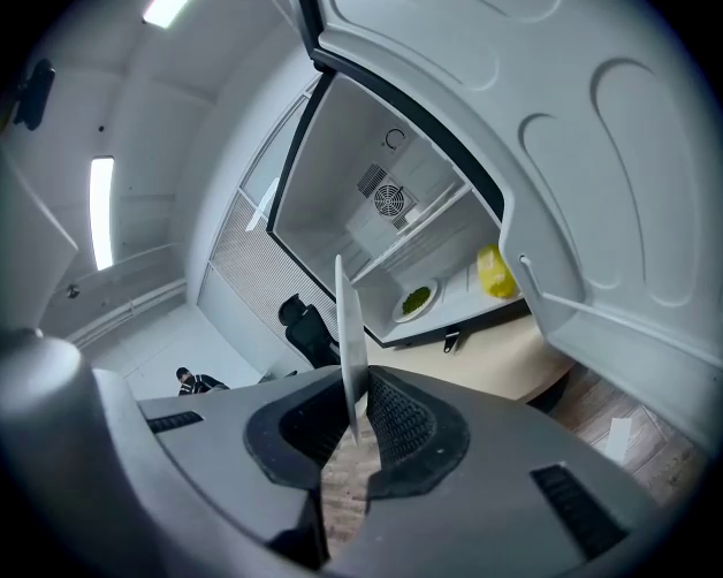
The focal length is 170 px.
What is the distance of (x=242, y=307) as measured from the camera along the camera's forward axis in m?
1.995

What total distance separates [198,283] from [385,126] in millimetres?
3071

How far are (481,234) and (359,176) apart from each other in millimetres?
340

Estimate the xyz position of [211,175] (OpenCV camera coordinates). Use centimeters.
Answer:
(-171.8, -127.9, 138.1)

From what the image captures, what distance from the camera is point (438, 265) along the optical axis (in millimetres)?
454

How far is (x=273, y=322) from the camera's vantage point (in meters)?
1.964

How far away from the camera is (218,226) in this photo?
161.5 cm

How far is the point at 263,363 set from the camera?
2.352m

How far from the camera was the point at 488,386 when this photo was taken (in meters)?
0.204

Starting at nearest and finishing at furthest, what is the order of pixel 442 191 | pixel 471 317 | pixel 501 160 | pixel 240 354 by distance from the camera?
pixel 501 160
pixel 471 317
pixel 442 191
pixel 240 354

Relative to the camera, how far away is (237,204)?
1477mm

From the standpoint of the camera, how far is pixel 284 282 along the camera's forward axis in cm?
170.5

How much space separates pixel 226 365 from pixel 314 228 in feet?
9.749

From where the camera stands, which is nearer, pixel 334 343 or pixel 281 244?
pixel 281 244

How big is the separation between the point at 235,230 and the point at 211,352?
6.471ft

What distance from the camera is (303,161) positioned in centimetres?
25.8

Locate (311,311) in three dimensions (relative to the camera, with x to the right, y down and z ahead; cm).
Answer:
(-42.9, 19.4, 145.5)

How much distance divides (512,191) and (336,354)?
1.495m

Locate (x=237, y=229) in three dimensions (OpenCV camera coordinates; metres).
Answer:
(-1.339, -0.632, 1.586)

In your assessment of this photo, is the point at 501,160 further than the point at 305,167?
No

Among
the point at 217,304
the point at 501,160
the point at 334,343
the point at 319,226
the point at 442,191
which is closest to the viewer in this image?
the point at 501,160

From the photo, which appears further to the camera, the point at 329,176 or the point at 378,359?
the point at 378,359

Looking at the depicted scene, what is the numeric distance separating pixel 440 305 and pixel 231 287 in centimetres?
238.1
